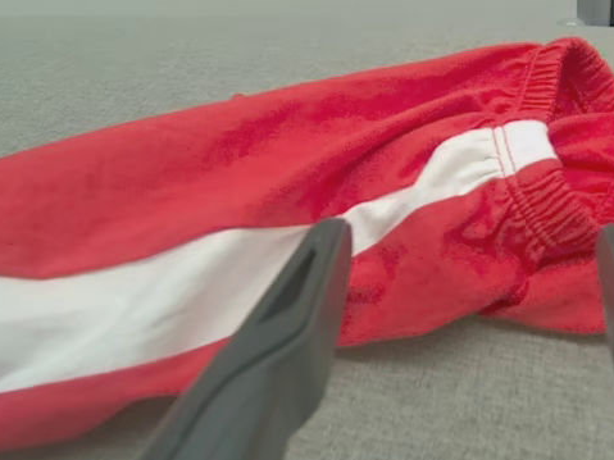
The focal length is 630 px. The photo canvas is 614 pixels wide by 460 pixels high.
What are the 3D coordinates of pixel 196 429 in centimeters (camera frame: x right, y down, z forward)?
(-1.1, 2.2, 7.4)

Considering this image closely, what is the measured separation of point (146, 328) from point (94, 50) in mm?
335

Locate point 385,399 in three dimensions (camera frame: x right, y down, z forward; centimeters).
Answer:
(2.1, 4.6, 17.5)

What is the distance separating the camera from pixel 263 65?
0.37m

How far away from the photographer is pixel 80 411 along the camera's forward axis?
0.580 ft

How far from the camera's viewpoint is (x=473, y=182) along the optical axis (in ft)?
0.56

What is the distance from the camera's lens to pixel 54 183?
0.671 feet

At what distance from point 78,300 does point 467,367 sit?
104 millimetres

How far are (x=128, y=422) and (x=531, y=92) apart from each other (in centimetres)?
16.0

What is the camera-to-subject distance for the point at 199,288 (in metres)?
0.18

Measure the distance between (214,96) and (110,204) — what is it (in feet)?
0.51

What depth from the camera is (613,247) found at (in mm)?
91

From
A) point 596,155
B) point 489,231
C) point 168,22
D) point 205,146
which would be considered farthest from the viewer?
point 168,22

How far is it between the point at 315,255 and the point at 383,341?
0.316 ft

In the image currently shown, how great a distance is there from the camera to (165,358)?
0.18 metres

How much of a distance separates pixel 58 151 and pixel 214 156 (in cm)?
4.4

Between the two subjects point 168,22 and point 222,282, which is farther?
point 168,22

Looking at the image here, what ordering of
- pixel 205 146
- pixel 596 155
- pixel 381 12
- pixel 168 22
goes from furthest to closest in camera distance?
pixel 381 12 → pixel 168 22 → pixel 205 146 → pixel 596 155

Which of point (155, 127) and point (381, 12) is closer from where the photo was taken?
point (155, 127)

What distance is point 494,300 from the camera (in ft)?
0.55

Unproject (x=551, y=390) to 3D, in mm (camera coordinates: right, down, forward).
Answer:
(64, 44, 161)

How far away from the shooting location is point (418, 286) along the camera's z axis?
0.550ft
